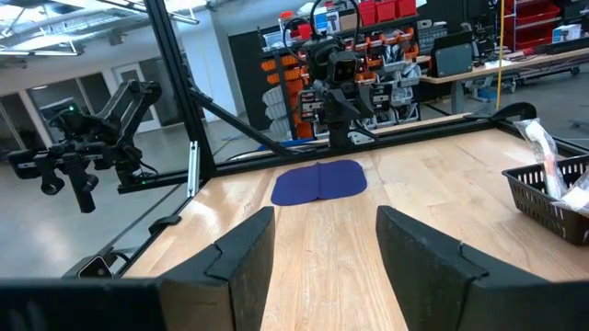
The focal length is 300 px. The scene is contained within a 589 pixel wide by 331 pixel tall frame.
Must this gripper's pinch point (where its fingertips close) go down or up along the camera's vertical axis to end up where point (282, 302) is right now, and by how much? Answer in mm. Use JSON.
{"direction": "down", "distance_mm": 131}

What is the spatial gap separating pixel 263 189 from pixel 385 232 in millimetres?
557

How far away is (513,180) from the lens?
0.373m

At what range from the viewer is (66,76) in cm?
478.0

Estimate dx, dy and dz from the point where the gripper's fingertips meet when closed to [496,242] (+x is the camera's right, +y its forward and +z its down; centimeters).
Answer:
(22.3, 23.5, 6.9)

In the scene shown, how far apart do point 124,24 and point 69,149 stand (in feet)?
17.272

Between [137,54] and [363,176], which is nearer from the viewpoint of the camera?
[363,176]

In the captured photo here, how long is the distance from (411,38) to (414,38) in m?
0.023

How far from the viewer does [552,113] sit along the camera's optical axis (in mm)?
3154

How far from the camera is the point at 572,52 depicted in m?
2.019

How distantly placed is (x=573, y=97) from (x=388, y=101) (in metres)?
4.286

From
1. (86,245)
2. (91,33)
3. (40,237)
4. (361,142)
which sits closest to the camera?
(361,142)

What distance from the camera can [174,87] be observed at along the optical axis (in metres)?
0.725

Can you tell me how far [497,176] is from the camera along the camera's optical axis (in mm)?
486

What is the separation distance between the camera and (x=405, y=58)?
2193 mm

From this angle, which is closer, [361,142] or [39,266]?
[361,142]

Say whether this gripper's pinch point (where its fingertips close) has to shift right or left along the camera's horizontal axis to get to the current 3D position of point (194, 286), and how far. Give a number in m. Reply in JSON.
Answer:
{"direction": "left", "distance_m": 0.025}

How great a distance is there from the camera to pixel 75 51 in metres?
4.759

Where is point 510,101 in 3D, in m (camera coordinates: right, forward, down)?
(2.772, 3.822, -0.852)

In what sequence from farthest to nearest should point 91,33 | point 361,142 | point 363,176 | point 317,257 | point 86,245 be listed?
1. point 91,33
2. point 86,245
3. point 361,142
4. point 363,176
5. point 317,257

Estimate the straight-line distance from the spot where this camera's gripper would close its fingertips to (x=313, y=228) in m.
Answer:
0.359

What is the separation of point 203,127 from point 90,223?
9.663 ft

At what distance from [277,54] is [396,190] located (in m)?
2.298

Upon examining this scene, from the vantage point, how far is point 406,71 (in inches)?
86.06

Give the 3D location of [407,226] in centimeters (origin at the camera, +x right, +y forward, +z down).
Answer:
(3.2, 8.6, 1.7)

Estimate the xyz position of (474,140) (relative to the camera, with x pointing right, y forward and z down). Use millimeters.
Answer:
(394, 654, -60)

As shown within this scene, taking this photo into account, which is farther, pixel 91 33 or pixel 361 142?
pixel 91 33
